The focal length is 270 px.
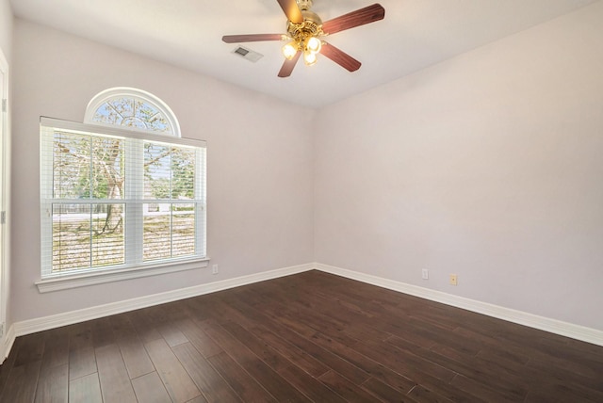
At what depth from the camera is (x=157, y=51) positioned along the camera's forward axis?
115 inches

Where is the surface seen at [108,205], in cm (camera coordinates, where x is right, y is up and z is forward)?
(-202, -4, 283)

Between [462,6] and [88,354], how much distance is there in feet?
13.4

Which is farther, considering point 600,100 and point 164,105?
point 164,105

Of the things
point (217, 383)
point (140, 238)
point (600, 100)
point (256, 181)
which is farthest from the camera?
point (256, 181)

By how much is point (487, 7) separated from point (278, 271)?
12.7ft

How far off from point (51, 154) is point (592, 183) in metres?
4.83

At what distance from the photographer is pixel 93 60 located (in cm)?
272

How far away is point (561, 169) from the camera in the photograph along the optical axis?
2.43m

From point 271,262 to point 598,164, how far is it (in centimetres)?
374

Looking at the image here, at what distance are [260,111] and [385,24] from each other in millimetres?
2108

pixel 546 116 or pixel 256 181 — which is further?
pixel 256 181

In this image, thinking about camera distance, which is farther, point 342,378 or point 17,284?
point 17,284

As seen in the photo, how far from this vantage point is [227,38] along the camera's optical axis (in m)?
2.16

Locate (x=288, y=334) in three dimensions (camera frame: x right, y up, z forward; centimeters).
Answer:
(-11, -120, 243)

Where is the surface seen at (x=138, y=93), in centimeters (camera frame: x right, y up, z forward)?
(-183, 121, 304)

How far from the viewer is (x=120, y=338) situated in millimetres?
2334

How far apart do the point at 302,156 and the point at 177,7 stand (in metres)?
2.74

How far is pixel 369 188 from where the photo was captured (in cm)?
397

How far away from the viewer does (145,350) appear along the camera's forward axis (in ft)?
7.04

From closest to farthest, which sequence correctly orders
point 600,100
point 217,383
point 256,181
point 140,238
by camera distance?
point 217,383 → point 600,100 → point 140,238 → point 256,181

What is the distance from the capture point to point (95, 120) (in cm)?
278

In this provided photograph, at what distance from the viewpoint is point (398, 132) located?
3.62 meters
